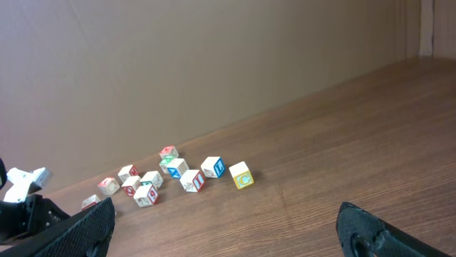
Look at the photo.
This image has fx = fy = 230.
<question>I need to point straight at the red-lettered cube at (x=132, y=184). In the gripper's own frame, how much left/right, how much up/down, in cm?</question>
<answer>Left: 19.9 cm; down: 23.8 cm.</answer>
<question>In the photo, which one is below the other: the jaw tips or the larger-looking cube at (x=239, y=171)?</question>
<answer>The jaw tips.</answer>
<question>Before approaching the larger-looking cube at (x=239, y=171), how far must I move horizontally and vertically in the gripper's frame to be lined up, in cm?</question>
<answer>Right: 2.1 cm; down: 15.5 cm.</answer>
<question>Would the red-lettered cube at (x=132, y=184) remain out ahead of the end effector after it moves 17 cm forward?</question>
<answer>Yes.</answer>
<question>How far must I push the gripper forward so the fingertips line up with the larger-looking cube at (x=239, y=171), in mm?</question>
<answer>249 mm.</answer>
